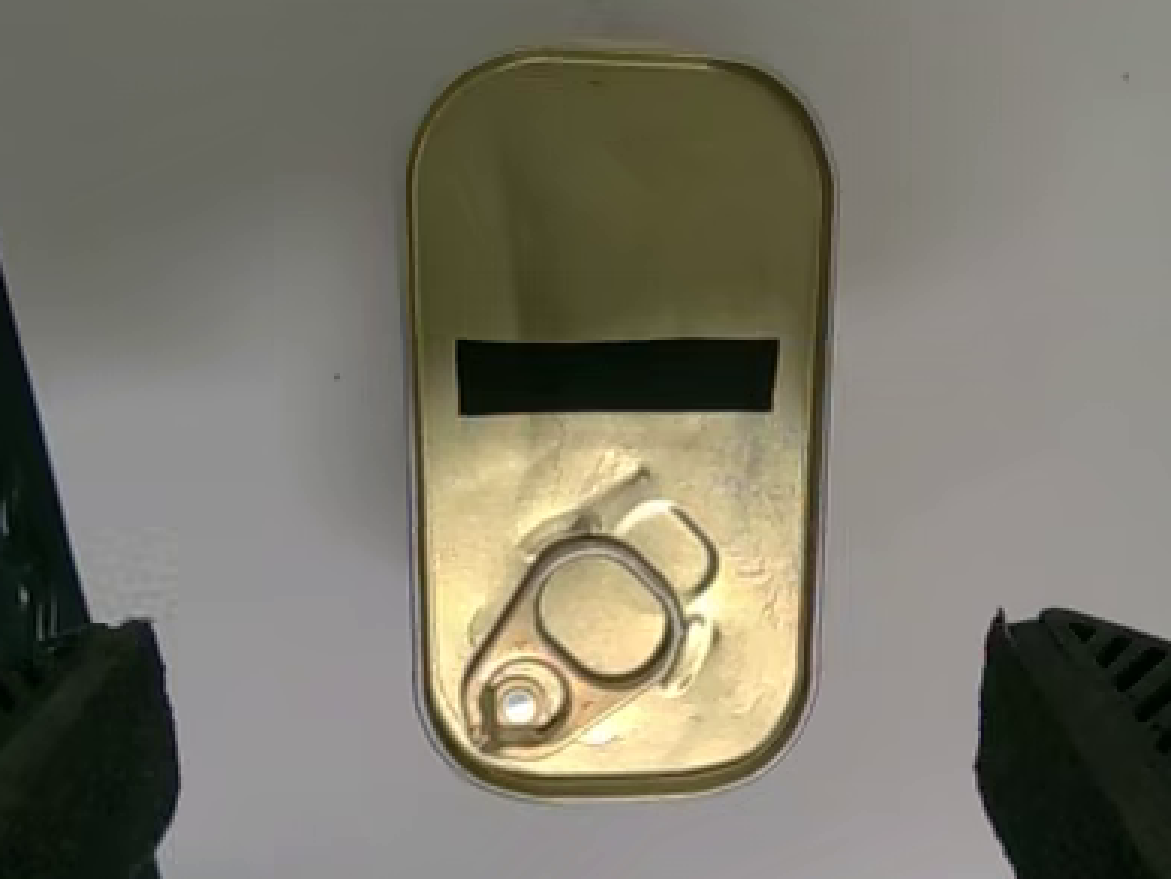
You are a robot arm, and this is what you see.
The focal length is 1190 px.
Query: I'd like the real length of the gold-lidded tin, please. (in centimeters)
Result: It's 10.1 centimetres long.
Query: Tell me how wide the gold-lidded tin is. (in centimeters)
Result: I'd say 5.7 centimetres.
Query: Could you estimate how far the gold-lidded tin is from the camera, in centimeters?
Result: About 15.5 centimetres.
